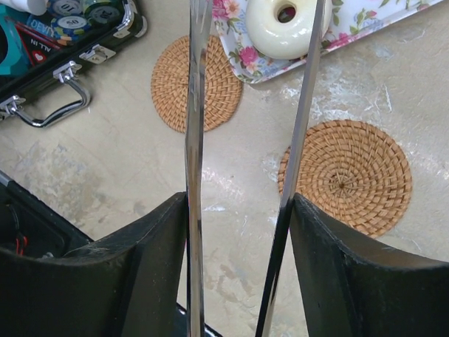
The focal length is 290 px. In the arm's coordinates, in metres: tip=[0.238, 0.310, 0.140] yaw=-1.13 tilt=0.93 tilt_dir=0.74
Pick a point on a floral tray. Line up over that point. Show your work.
Floral tray: pixel (367, 7)
Spot straight below the gripper: (284, 184)
Gap right in the picture ≈ 0.066 m
Gap up in the picture ≈ 0.144 m
Picture right, in the arm's axes = (cos(yaw), sin(yaw)) = (cos(-1.13), sin(-1.13)) = (0.427, -0.904)
Picture up, in the arm's axes = (-sin(yaw), cos(yaw)) = (0.904, 0.427)
Move = gap right · picture right + gap up · picture up = 0.066 · (0.427, -0.904) + 0.144 · (0.904, 0.427) = (0.158, 0.002) m
New position = tip + move = (0.238, 0.310) + (0.158, 0.002) = (0.396, 0.312) m
Length of the move = √(0.158² + 0.002²) = 0.158 m
Lined up already (within 0.02 m)? 0.158 ≥ 0.02, so no
